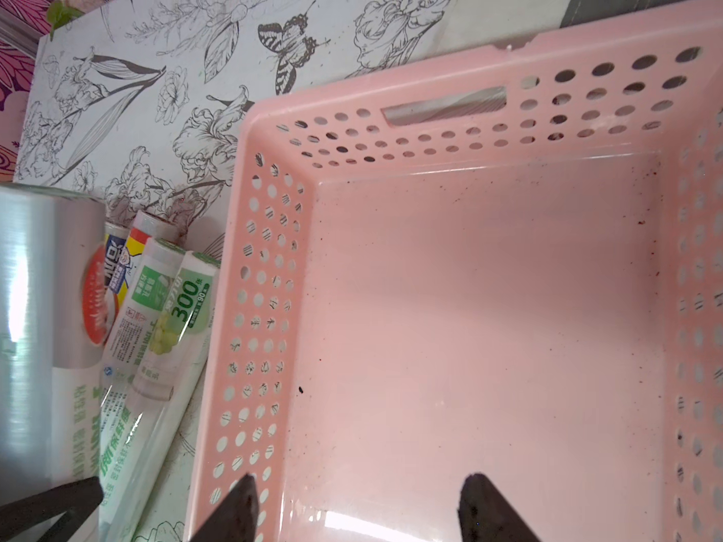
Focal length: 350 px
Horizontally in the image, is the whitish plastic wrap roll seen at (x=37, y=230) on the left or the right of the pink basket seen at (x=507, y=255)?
Left

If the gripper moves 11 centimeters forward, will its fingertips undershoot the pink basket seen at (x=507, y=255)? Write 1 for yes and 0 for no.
1

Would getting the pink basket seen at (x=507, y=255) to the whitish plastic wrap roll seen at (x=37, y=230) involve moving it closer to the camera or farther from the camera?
Closer

